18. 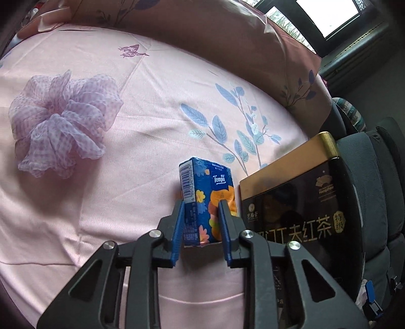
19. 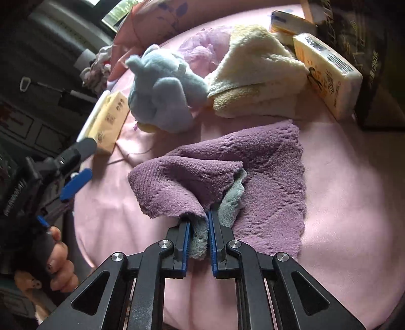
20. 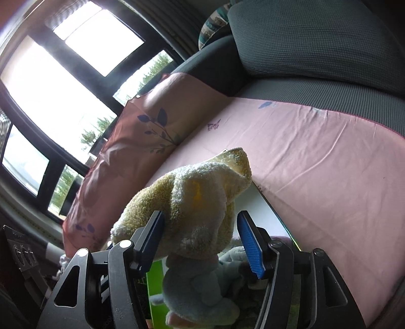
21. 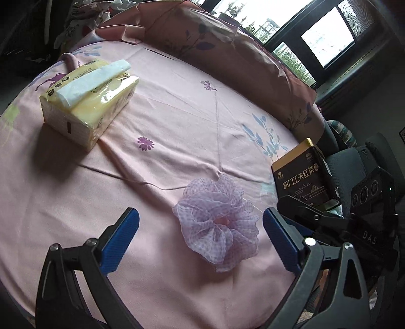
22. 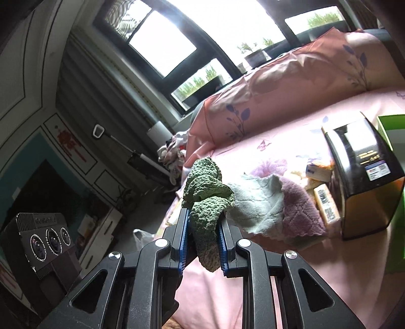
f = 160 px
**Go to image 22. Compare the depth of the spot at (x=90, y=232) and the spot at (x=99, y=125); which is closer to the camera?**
The spot at (x=99, y=125) is closer.

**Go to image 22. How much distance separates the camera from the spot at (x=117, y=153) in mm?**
1839 mm from the camera.

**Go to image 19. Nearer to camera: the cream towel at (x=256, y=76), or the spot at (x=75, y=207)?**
It looks like the cream towel at (x=256, y=76) is nearer.

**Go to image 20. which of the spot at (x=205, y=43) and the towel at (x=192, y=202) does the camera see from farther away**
The spot at (x=205, y=43) sits farther back.

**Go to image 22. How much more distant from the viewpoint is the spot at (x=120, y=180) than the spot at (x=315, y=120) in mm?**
Just about 1874 mm.

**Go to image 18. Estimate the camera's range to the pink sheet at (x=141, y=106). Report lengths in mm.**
About 159 mm from the camera.

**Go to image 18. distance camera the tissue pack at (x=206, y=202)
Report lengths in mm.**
Estimated at 113 mm.

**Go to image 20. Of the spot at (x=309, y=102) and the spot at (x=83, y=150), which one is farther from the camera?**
The spot at (x=83, y=150) is further away.

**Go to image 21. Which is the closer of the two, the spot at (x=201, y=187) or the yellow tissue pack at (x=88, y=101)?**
Should be the yellow tissue pack at (x=88, y=101).

